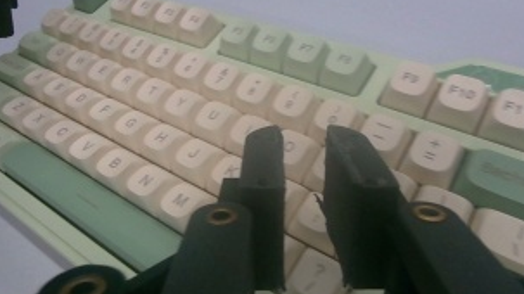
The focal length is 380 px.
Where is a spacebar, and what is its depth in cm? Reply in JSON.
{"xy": [130, 234], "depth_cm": 13.4}
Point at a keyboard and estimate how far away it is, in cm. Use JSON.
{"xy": [94, 130], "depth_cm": 17.5}
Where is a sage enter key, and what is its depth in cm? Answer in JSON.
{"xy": [504, 184], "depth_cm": 11.5}
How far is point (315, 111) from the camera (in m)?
0.149
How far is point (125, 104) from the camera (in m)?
0.181
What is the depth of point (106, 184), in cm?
15.2
